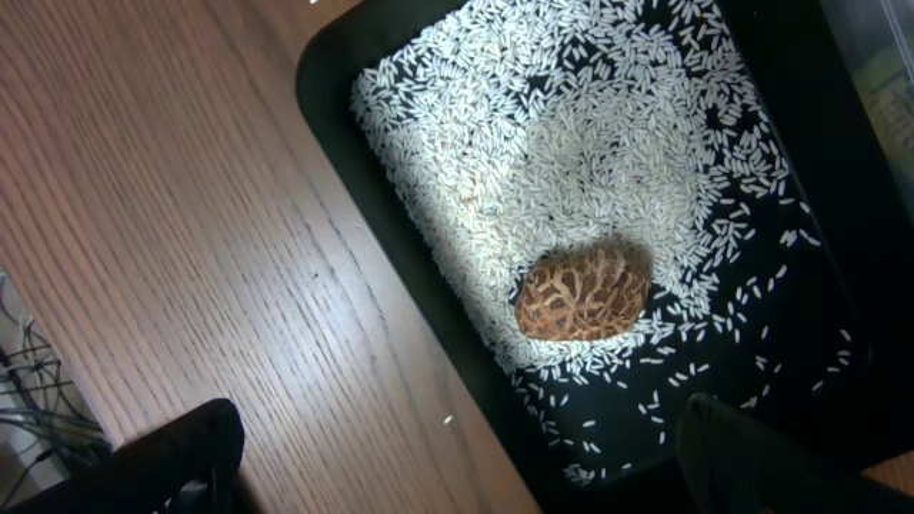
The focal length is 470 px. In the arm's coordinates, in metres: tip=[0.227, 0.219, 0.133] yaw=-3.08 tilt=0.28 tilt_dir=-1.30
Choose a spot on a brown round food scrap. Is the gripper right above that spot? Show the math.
Brown round food scrap: at (581, 291)
Spot straight below the gripper: (474, 276)
Error right in the image ≈ 0.049 m
Error up in the image ≈ -0.001 m
Image right, in the arm's axes = (cos(yaw), sin(yaw)) = (cos(-3.08), sin(-3.08)) = (-0.998, -0.062)
Image up, in the arm's axes = (-sin(yaw), cos(yaw)) = (0.062, -0.998)
Move = error right * image right + error up * image up = 0.049 * (-0.998, -0.062) + (-0.001) * (0.062, -0.998) = (-0.049, -0.002) m
Target = tip + move = (0.227, 0.219) + (-0.049, -0.002) = (0.178, 0.217) m
Length of the move = sqrt((-0.049)^2 + (-0.002)^2) = 0.049 m
Lined up (within 0.02 m)? 0.049 >= 0.02, so no
